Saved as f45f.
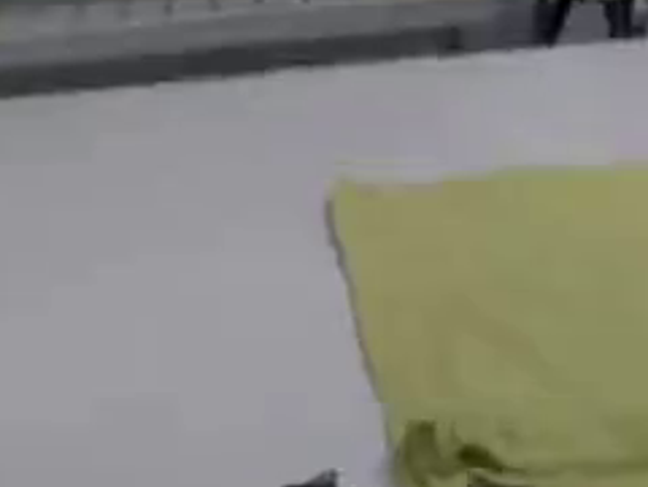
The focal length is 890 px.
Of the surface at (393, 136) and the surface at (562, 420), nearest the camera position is the surface at (562, 420).
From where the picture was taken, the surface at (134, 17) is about 111cm away.
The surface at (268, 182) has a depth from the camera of 51cm.
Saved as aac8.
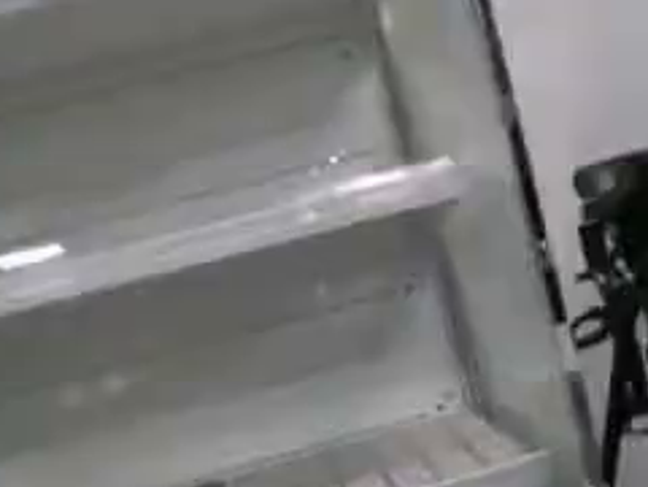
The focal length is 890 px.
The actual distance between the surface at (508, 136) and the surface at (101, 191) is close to 71cm.
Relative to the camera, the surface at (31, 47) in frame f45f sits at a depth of 107cm.
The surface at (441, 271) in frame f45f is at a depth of 41cm.
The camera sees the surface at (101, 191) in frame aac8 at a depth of 140cm.
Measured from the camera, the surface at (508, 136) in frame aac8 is 95cm away.
